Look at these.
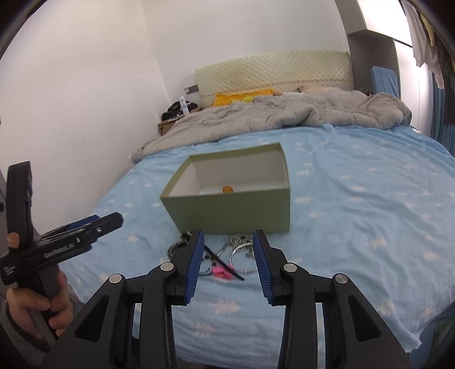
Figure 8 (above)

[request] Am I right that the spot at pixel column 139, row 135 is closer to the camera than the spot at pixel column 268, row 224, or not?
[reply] nope
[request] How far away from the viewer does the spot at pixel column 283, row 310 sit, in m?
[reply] I'd estimate 0.192 metres.
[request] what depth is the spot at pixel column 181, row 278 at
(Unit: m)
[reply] I'd say 0.070 metres.
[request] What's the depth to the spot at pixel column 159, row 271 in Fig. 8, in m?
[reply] It's about 0.071 metres away.
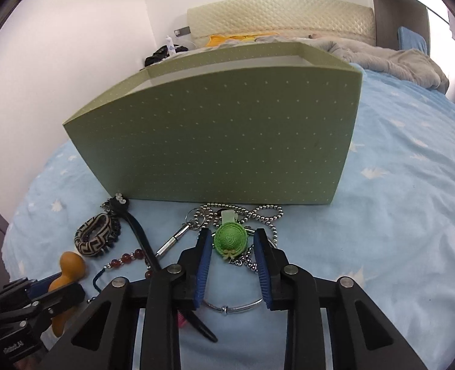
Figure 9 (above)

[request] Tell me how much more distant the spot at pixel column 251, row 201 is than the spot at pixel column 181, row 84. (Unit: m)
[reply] Something like 0.065 metres.
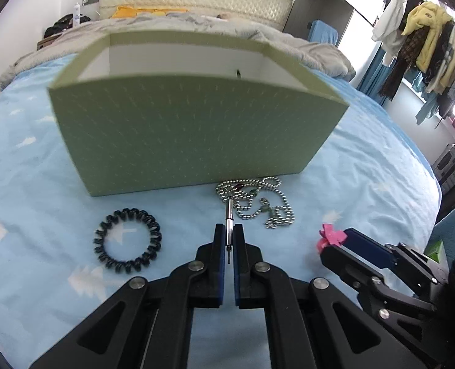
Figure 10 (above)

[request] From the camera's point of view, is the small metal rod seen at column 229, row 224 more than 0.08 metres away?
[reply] yep
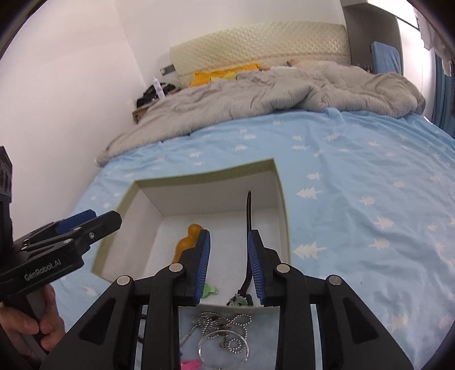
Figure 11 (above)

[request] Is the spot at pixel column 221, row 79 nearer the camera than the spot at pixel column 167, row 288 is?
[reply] nope
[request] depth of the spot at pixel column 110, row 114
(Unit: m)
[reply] 1.158 metres from the camera.
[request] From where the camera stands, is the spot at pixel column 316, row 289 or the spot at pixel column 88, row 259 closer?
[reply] The spot at pixel column 316, row 289, I think.
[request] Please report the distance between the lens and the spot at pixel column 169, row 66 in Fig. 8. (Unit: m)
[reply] Close to 1.650 metres.
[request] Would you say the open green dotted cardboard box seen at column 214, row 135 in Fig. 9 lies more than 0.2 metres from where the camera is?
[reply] nope
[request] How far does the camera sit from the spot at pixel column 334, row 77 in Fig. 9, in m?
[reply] The spot at pixel column 334, row 77 in Fig. 9 sits about 0.068 metres away.
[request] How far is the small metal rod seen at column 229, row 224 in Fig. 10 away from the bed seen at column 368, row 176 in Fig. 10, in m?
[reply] Approximately 0.289 metres.
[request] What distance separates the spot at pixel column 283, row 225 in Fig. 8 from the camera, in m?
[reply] 0.302 metres, roughly.
